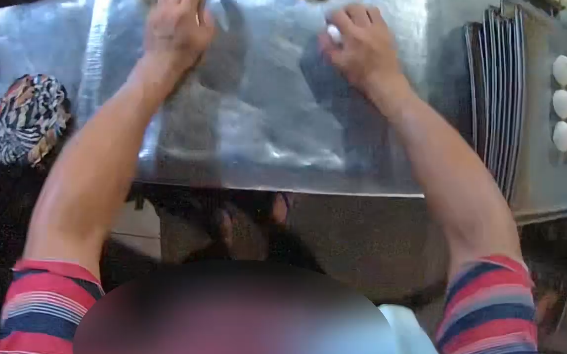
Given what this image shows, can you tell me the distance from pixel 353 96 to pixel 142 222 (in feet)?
3.998

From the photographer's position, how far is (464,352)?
7.30 inches

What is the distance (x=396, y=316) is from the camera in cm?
20.1

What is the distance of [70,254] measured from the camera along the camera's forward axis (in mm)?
235

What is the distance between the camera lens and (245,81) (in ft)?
1.436

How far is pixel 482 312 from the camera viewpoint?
210 mm

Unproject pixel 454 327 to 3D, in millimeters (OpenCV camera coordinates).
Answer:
(157, 142, 221)

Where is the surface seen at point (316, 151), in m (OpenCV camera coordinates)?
(0.049, -0.038, 0.448)

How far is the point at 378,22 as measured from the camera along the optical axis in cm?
37.7

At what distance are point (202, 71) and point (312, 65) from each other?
0.169 m

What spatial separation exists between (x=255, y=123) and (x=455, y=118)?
345 millimetres

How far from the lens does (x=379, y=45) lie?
37.6cm

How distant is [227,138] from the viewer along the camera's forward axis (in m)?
0.444

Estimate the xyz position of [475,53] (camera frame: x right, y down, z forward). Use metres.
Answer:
(0.354, -0.213, 0.437)

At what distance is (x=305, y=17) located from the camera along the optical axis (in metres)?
0.420
